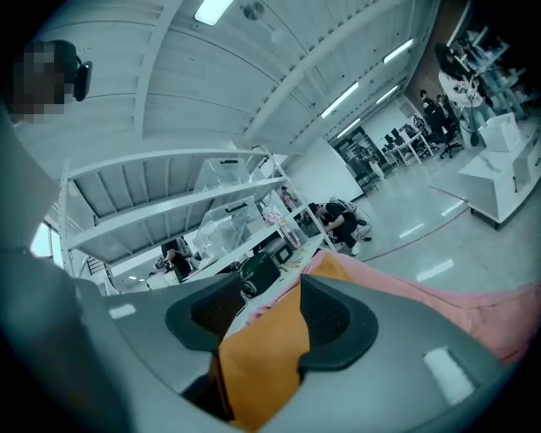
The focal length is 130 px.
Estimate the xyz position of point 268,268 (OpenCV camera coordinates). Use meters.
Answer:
(-0.016, 0.484, 0.964)

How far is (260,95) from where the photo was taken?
1679 millimetres

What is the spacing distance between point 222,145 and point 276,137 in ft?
5.417

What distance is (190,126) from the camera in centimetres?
149.4

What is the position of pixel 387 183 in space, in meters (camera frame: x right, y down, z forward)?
(3.500, -0.727, 2.970)

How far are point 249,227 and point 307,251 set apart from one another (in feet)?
2.088

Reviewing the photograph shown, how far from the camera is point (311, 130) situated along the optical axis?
3.283m

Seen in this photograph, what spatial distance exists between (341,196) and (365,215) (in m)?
2.440

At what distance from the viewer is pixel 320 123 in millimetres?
3098

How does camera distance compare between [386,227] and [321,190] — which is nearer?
[386,227]

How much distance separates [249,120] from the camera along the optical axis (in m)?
2.077

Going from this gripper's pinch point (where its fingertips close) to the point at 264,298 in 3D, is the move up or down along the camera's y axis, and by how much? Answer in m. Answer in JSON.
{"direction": "down", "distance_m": 0.578}

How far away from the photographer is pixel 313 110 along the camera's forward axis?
2674 millimetres

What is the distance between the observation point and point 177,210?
0.716 m

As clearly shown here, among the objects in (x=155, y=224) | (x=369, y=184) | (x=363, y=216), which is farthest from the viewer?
(x=369, y=184)

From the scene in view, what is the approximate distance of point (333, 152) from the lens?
392.9cm

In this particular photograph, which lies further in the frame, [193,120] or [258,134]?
[258,134]

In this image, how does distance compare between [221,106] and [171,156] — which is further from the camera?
[221,106]

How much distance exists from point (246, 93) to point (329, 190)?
12.409ft

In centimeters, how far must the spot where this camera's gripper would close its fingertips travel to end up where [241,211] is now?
79.1

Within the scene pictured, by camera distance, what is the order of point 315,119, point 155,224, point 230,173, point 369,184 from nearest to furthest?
point 155,224 < point 230,173 < point 315,119 < point 369,184

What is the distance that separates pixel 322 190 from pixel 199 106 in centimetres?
417.2

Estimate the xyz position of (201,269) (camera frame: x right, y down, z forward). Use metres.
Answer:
(-0.363, 0.323, 0.586)

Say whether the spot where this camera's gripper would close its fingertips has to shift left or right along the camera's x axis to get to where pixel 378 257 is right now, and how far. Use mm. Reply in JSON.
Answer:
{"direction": "right", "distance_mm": 1272}

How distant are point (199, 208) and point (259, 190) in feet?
2.087

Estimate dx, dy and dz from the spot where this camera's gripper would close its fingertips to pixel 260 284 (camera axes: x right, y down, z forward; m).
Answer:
(-0.065, 0.524, 0.768)

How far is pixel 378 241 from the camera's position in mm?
1417
